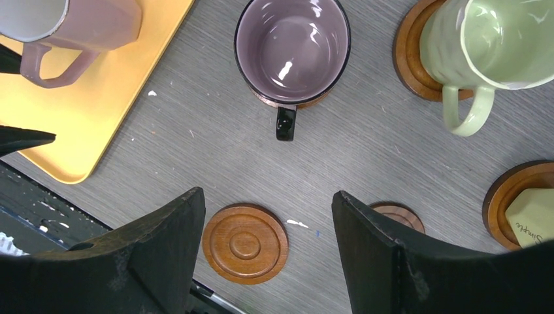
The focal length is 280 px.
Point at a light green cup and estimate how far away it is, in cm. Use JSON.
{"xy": [496, 46], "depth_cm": 26.7}
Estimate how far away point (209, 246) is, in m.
0.359
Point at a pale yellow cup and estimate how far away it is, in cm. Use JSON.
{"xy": [532, 218], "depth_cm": 26.7}
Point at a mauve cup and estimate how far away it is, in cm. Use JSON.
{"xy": [291, 49], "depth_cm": 29.1}
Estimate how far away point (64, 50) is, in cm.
32.6
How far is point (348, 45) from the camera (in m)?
0.208
